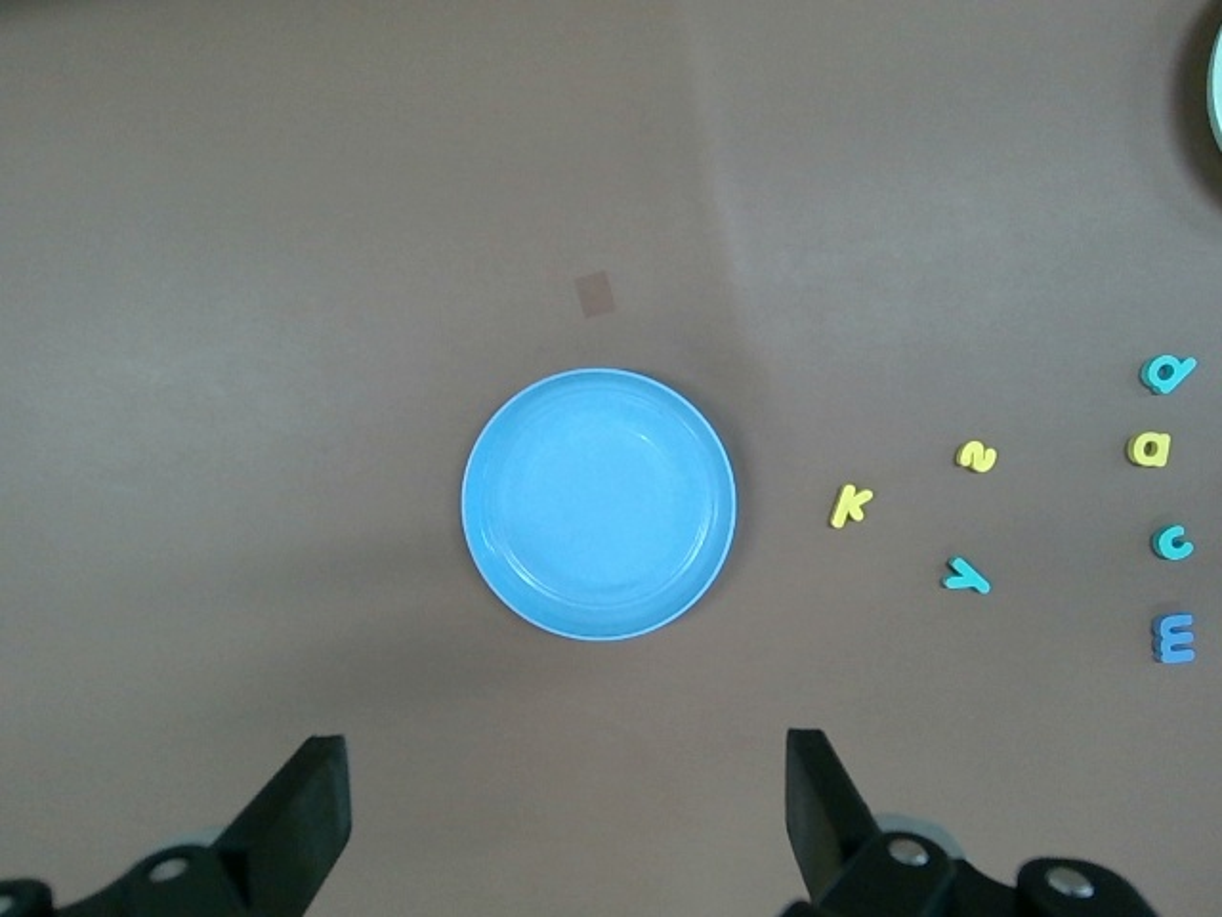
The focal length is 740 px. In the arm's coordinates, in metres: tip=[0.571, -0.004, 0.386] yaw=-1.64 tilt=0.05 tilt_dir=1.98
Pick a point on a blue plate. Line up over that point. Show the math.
Blue plate: pixel (600, 501)
Spot straight below the gripper: (629, 491)
Error right in the image ≈ -0.022 m
Error up in the image ≈ -0.008 m
Image right, in the arm's axes = (cos(yaw), sin(yaw)) = (cos(-1.64), sin(-1.64)) = (-0.069, -0.998)
Image up, in the arm's axes = (-sin(yaw), cos(yaw)) = (0.998, -0.069)
Move = error right · image right + error up · image up = -0.022 · (-0.069, -0.998) + (-0.008) · (0.998, -0.069) = (-0.006, 0.023) m
Target = tip + move = (0.571, -0.004) + (-0.006, 0.023) = (0.565, 0.019) m
Distance to move = √((-0.006)² + 0.023²) = 0.024 m
Lined up before the move (within 0.02 m)? 0.024 ≥ 0.02, so no
